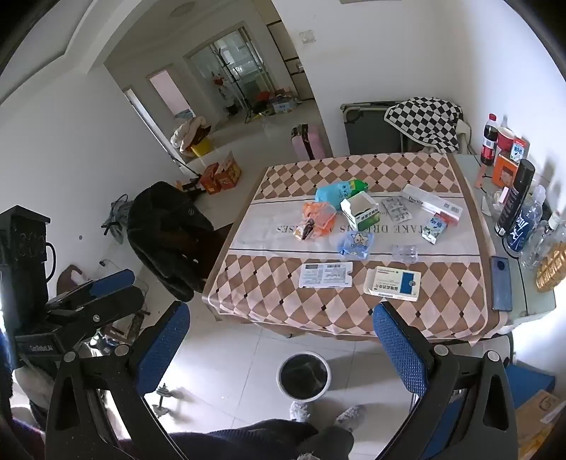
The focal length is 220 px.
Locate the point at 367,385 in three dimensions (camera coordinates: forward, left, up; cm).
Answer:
(91.3, -45.8, -77.1)

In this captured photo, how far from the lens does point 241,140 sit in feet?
10.904

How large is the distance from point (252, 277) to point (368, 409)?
96.0 cm

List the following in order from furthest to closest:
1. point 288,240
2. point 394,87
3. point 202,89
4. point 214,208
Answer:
1. point 202,89
2. point 214,208
3. point 394,87
4. point 288,240

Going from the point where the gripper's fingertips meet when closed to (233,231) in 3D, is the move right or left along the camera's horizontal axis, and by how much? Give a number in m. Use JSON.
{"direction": "left", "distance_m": 0.186}

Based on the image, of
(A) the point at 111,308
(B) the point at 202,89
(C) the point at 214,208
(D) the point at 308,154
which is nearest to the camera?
(A) the point at 111,308

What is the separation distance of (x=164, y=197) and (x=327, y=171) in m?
0.922

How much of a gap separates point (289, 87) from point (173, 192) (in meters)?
3.418

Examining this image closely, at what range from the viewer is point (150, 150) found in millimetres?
2212

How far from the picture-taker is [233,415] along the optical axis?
1023mm

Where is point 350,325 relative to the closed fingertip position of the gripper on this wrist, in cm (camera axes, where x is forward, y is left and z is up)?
(35.9, -16.8, -17.2)

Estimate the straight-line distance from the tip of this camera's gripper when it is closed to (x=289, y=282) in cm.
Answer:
48.9

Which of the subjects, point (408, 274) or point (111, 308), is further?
point (408, 274)

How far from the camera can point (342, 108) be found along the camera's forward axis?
125.0 cm

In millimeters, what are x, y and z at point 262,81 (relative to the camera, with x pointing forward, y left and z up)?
(3401, 366, 3078)

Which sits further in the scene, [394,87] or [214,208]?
[214,208]

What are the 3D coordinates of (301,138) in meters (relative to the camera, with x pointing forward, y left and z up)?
(1.617, -0.160, 0.817)

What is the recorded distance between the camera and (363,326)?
0.471 meters

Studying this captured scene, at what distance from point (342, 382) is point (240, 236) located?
93.9cm

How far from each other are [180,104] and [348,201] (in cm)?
453.2

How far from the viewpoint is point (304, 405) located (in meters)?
0.949

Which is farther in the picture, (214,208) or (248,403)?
(214,208)

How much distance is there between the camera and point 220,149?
343.4 centimetres

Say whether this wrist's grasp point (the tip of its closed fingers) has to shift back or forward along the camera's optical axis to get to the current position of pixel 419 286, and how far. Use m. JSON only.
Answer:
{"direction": "forward", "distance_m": 0.311}

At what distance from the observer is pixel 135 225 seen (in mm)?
960

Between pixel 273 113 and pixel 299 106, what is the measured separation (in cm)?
51.1

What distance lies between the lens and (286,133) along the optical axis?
9.443 feet
